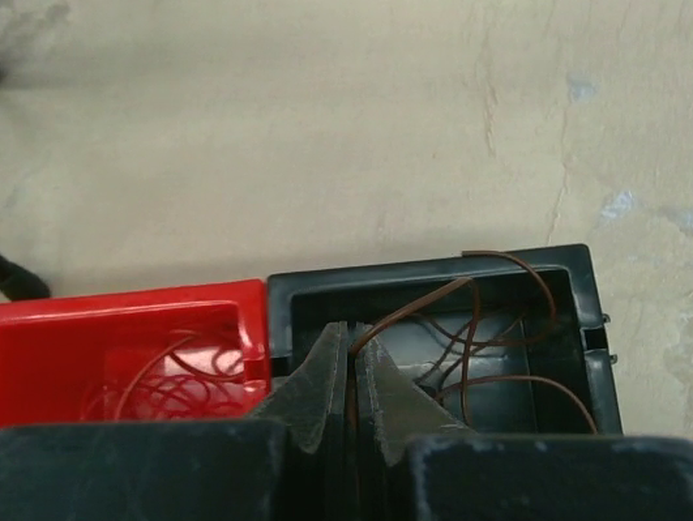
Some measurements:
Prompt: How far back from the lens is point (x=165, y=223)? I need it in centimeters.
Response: 29.2 cm

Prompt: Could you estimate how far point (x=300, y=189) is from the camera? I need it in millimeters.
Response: 287 mm

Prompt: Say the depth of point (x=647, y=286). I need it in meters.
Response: 0.252 m

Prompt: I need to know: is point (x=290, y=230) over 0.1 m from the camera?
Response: Yes

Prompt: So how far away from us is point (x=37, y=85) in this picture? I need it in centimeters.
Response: 32.6 cm

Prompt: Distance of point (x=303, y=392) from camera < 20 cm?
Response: Yes

